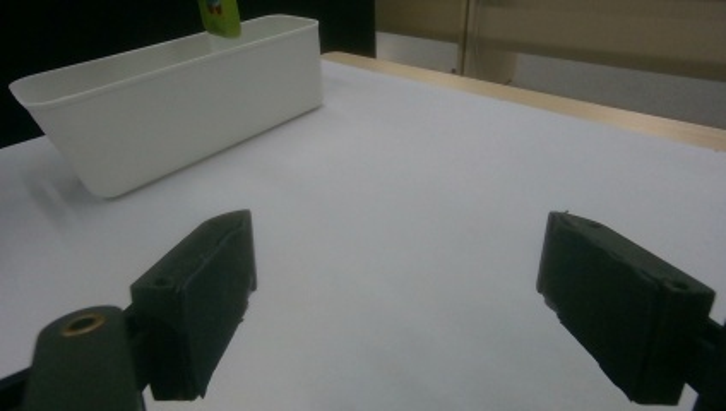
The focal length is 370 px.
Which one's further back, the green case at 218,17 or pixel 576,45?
pixel 576,45
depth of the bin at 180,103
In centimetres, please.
about 33.2 cm
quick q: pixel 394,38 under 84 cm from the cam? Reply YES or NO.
NO
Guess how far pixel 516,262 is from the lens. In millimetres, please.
about 238 mm
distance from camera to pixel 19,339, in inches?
about 8.7 in
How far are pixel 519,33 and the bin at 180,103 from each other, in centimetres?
about 167.2 cm
